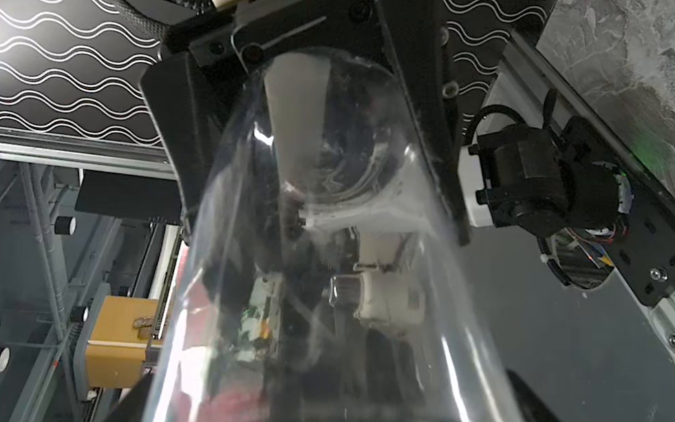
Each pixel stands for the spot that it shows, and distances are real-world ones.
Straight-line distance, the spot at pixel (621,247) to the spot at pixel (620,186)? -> 5.6 cm
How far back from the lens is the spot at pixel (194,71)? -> 14.7 cm
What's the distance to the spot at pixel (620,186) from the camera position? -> 45.3 cm
